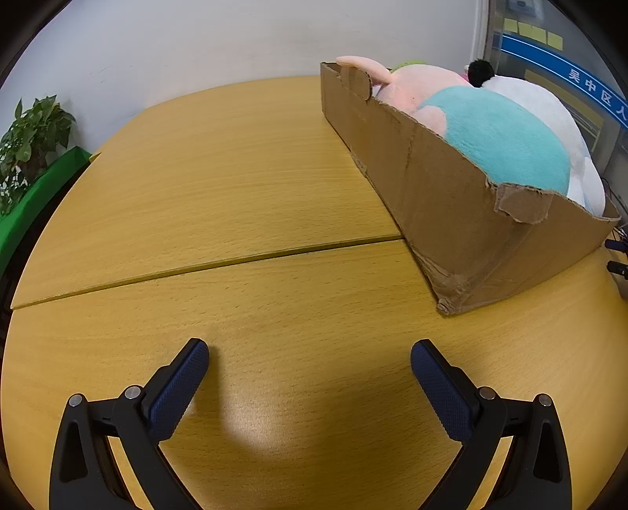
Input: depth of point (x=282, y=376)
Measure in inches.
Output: 5.1 inches.
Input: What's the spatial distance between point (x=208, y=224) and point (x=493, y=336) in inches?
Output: 10.0 inches.
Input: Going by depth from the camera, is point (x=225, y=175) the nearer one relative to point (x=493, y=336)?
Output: No.
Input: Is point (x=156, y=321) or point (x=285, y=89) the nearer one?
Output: Point (x=156, y=321).
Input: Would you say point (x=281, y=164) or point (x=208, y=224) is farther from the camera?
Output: Point (x=281, y=164).
